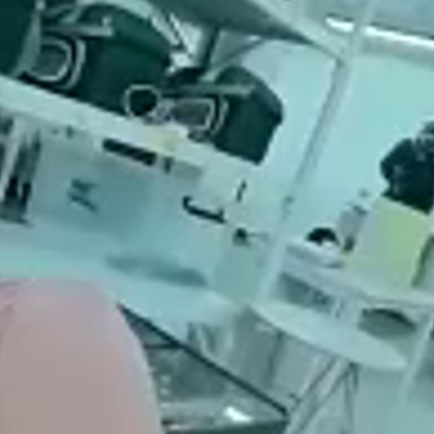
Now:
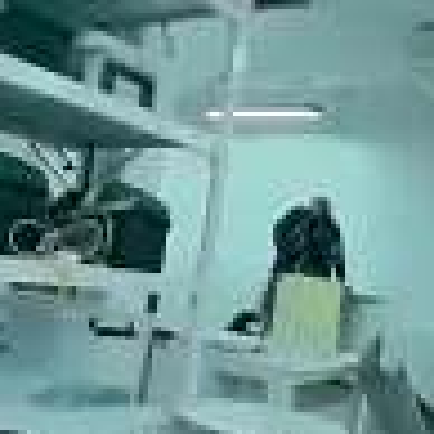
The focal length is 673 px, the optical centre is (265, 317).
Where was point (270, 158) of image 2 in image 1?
[388, 80]
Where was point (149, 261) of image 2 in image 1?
[253, 152]
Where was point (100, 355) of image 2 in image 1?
[184, 234]
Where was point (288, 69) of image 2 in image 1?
out of view
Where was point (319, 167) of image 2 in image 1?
out of view
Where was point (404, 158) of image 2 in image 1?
out of view
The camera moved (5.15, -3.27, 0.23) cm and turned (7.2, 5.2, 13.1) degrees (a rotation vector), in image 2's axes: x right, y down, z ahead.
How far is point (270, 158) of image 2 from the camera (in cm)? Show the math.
Same point in image 1: (388, 80)
Lens distortion: too large to triangulate
Depth by eye ≈ 560.6 cm
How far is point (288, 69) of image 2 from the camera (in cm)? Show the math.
Same point in image 1: out of view, so can't triangulate
Depth by eye ≈ 509.0 cm
